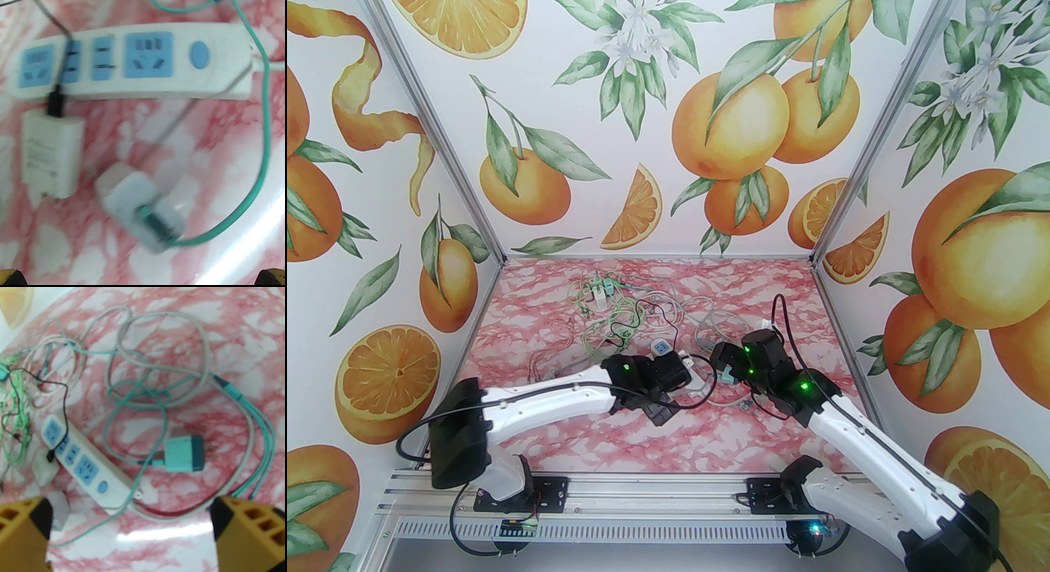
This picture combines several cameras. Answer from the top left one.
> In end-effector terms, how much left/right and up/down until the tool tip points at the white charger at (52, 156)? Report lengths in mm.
52 left, 3 up
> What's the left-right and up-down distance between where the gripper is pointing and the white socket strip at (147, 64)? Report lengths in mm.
15 right, 63 up
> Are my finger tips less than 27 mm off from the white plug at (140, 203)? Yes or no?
No
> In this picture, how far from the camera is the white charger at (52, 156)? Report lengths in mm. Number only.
180
